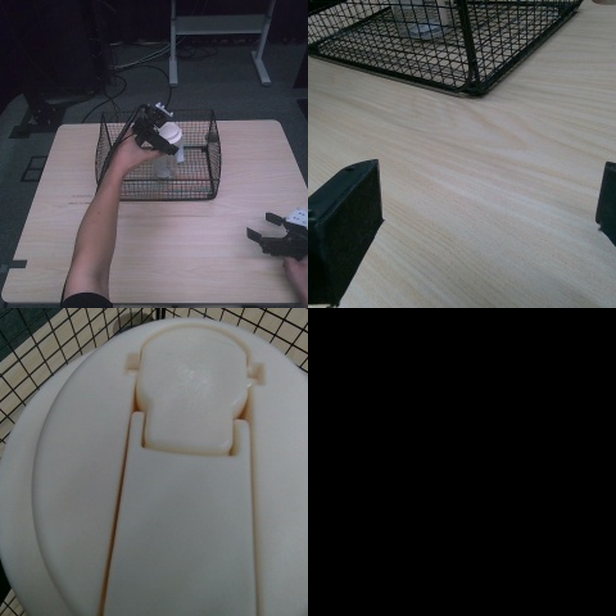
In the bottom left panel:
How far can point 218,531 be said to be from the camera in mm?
53

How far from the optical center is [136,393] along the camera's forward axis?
70 mm

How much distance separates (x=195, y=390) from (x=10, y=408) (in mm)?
255

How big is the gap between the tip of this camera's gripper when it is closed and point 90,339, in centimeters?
23.7

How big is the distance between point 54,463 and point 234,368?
50 millimetres

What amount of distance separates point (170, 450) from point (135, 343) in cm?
3.6

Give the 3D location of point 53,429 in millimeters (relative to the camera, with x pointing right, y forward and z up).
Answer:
(-24, 65, 8)

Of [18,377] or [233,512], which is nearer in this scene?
[233,512]

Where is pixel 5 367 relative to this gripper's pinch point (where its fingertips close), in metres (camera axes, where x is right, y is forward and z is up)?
(-0.161, 0.171, 0.106)

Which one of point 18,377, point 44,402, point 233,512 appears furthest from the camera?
point 18,377

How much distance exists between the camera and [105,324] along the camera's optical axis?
0.966 ft

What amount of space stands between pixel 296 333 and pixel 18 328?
1.193 m

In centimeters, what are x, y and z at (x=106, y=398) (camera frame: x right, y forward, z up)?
(-1.2, 6.9, 1.6)

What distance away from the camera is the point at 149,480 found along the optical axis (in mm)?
58

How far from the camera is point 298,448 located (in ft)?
0.204

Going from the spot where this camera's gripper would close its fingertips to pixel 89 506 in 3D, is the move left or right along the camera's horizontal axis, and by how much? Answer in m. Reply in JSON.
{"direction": "left", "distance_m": 0.019}

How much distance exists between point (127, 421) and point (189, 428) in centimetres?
1.4

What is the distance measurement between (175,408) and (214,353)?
2.1 centimetres

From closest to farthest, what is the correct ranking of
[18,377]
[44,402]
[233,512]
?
[233,512], [44,402], [18,377]

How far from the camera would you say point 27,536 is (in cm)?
6.1

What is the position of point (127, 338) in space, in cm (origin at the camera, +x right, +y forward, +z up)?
(-0.7, 7.8, 3.5)

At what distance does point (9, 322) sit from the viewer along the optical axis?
1.163 m

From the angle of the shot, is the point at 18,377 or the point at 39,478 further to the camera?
the point at 18,377

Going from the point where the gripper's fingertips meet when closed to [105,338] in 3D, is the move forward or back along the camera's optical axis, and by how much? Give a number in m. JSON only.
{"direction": "forward", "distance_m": 0.188}

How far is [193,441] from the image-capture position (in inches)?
2.43

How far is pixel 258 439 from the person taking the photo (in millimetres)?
63
